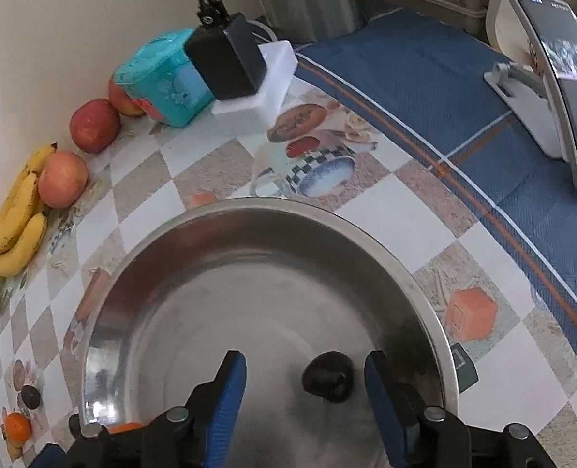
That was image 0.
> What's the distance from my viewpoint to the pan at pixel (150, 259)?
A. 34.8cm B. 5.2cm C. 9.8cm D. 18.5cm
D
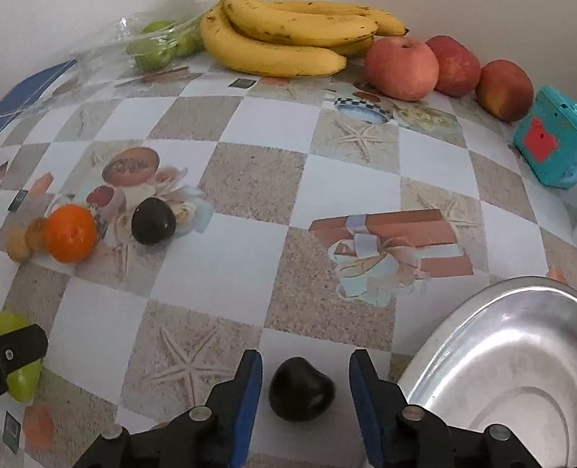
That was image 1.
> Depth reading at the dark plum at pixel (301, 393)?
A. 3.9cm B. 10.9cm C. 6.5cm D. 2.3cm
B
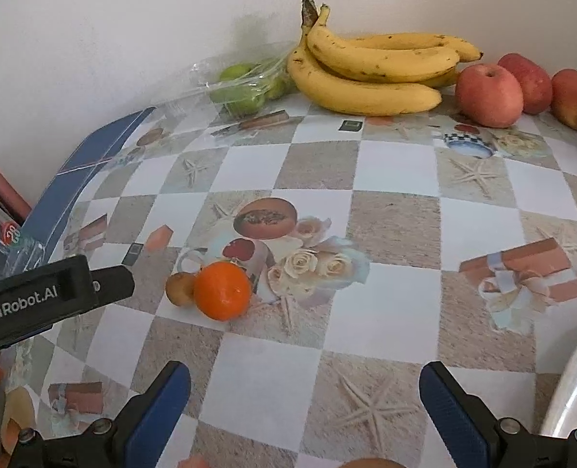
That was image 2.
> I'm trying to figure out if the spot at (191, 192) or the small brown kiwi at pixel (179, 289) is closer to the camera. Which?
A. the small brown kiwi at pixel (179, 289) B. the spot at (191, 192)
A
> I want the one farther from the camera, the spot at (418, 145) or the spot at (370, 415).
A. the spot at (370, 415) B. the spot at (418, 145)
B
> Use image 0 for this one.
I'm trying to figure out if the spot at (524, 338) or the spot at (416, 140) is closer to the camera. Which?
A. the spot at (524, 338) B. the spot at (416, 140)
A
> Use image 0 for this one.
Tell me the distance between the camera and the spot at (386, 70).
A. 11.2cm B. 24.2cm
B
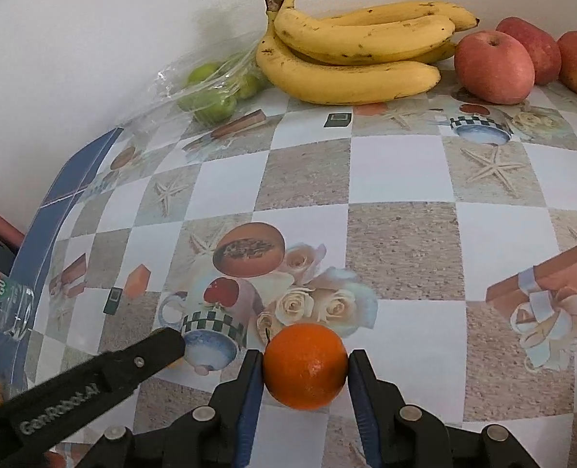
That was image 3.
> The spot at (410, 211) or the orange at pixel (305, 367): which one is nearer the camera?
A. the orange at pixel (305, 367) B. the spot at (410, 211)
A
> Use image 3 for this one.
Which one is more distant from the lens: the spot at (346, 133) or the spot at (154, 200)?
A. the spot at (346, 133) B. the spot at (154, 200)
B
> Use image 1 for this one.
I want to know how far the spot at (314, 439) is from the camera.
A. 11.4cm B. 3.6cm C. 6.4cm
A
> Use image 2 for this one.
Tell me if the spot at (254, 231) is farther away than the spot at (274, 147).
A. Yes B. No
B
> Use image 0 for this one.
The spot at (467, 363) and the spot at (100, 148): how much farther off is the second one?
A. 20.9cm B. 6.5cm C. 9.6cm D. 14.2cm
A
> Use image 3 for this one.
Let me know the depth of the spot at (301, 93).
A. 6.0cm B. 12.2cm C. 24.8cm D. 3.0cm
C
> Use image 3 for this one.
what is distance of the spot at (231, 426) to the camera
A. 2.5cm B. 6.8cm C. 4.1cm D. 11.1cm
B
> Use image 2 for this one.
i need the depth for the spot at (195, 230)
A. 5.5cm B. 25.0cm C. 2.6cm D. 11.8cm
B
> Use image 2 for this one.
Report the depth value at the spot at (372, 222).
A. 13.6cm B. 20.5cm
B
